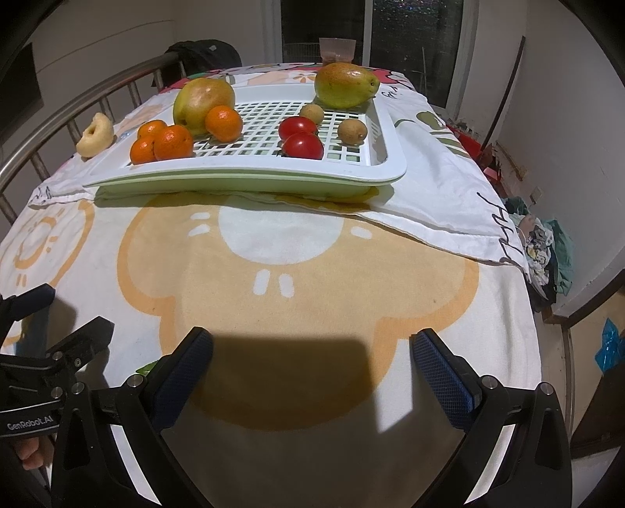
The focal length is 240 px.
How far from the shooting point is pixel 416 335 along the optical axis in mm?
104

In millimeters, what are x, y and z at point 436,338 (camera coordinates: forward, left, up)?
(92, -55, -34)

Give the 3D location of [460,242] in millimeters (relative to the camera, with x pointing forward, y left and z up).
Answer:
(143, -104, 13)

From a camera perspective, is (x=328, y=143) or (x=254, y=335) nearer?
(x=254, y=335)

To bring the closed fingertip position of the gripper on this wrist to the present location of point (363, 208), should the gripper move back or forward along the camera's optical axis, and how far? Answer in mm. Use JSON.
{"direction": "forward", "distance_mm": 24}

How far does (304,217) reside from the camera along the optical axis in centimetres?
15.6

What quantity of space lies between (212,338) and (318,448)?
7.2 centimetres

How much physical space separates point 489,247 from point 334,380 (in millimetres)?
137

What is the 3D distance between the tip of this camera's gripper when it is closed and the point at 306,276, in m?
0.028

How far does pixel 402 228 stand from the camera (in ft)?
0.480

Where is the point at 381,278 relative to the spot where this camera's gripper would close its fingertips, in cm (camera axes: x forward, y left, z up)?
(0.1, -3.9, 2.6)

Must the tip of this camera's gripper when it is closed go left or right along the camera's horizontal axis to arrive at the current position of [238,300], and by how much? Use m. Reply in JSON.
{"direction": "left", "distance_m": 0.039}

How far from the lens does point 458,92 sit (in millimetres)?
1287

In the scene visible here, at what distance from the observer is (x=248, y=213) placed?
6.27 inches

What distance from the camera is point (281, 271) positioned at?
5.25 inches

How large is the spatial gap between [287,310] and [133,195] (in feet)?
0.638

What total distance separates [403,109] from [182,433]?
44.4 centimetres

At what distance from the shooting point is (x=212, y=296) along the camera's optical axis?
0.402 feet

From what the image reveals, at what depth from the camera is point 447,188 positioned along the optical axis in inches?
6.84

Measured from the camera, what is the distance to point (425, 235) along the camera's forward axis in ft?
0.476

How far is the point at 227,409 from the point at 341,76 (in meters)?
0.309

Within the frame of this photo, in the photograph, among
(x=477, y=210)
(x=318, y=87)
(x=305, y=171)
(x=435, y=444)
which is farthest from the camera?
(x=318, y=87)

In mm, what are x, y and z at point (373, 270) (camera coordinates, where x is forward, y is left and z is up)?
(133, -36, -6)

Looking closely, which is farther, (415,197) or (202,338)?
(415,197)

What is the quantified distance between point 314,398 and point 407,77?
83.00 inches

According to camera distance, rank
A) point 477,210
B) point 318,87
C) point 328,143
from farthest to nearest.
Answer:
point 318,87, point 328,143, point 477,210

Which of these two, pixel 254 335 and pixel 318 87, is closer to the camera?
pixel 254 335
